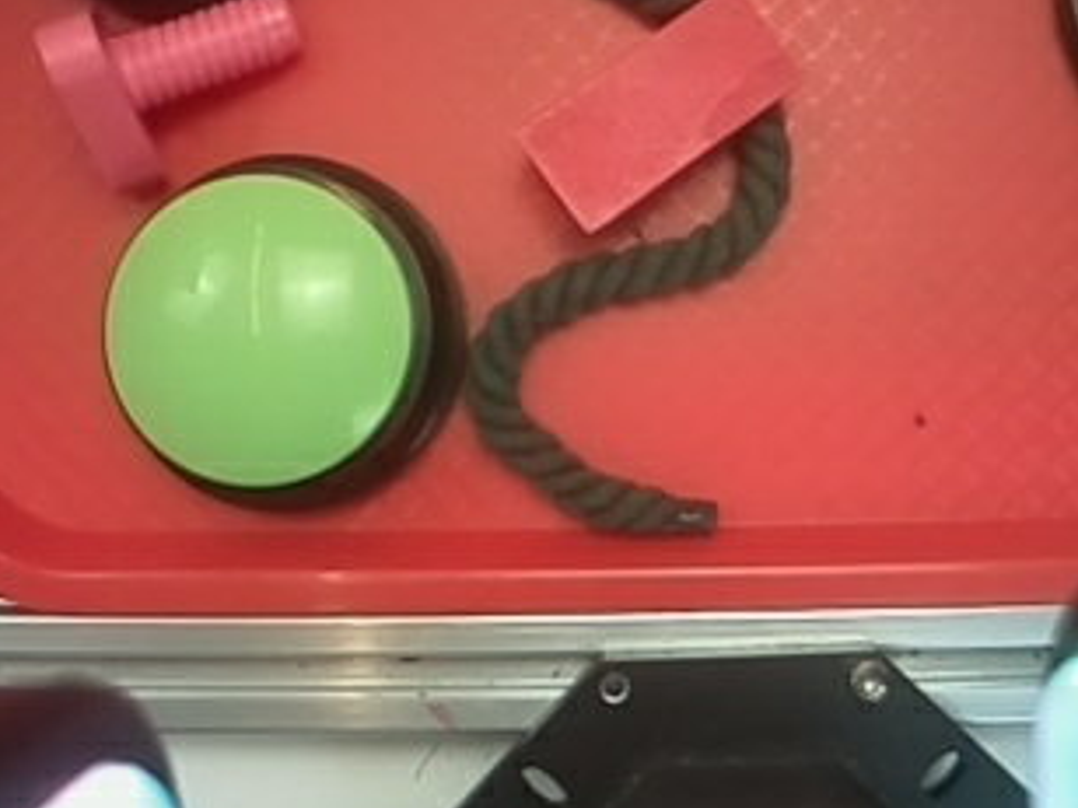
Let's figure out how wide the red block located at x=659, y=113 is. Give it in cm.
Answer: 3.0 cm
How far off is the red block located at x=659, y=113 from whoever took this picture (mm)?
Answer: 270 mm
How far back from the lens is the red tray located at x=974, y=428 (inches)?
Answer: 11.4 in
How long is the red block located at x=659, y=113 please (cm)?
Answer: 6.7 cm
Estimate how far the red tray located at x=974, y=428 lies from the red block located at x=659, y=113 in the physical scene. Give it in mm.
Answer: 111 mm
